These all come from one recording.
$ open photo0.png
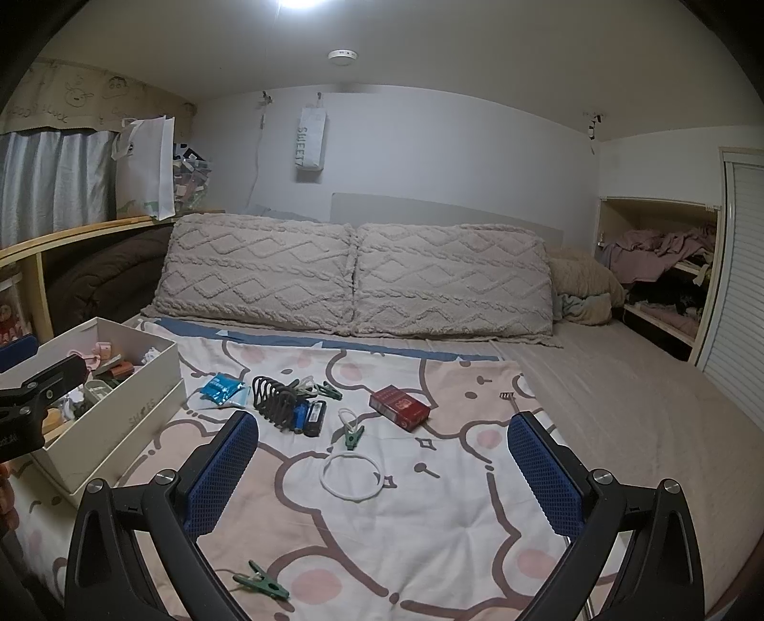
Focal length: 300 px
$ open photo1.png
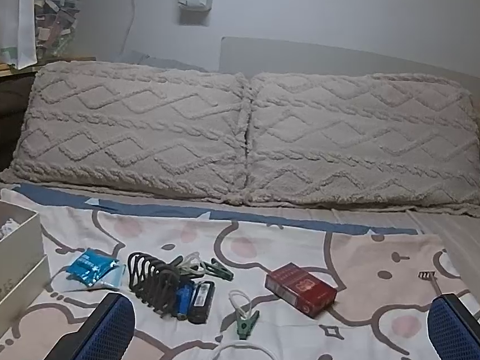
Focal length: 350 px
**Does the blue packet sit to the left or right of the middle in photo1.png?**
left

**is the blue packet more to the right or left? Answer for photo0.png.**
left

